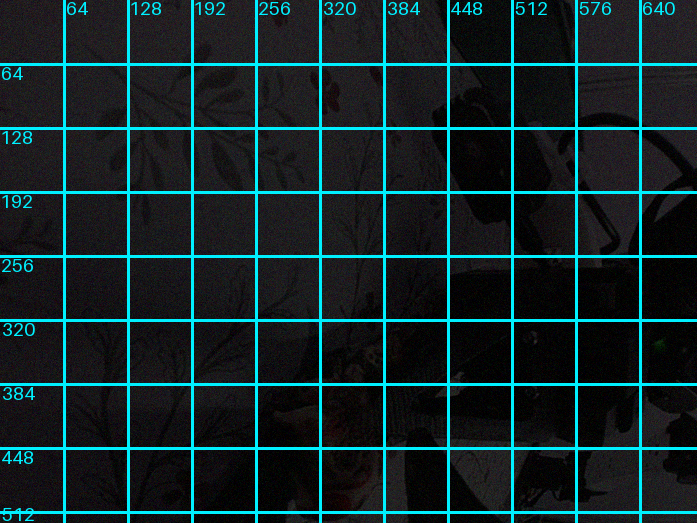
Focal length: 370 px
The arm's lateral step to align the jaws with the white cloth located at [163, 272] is four centimetres left.
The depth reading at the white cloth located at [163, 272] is seven centimetres.
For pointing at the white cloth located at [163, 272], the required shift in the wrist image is up.
